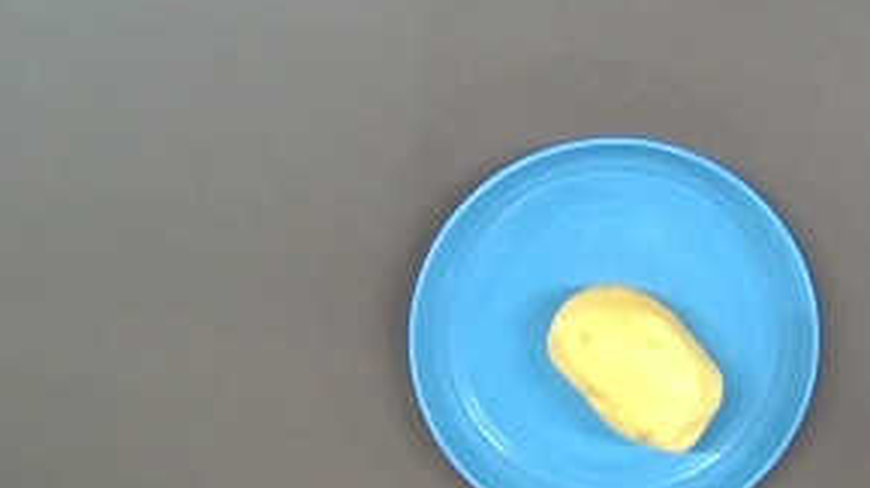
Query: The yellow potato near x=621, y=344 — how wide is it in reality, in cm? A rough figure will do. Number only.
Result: 6
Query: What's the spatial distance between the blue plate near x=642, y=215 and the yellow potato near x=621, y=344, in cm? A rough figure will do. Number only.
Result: 7
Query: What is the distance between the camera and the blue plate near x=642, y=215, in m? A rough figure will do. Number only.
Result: 0.56
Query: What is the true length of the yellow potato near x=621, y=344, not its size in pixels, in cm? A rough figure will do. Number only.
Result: 9
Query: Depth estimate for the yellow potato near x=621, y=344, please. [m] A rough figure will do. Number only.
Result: 0.54
